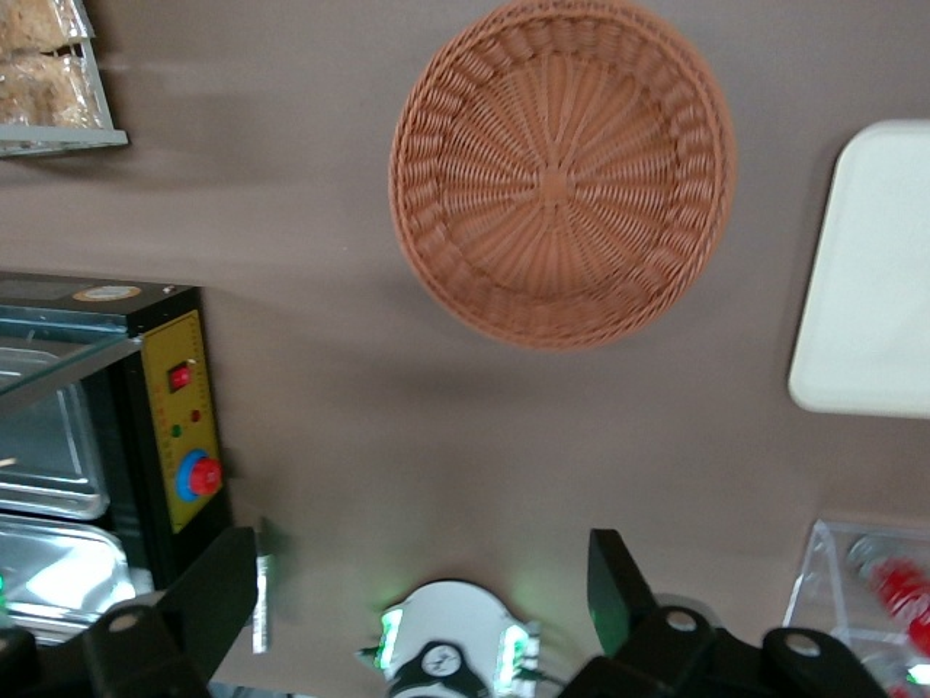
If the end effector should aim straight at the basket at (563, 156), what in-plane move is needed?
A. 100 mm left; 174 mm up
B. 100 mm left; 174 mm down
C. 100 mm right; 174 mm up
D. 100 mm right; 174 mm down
C. 100 mm right; 174 mm up
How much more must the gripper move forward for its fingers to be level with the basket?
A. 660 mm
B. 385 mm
B. 385 mm
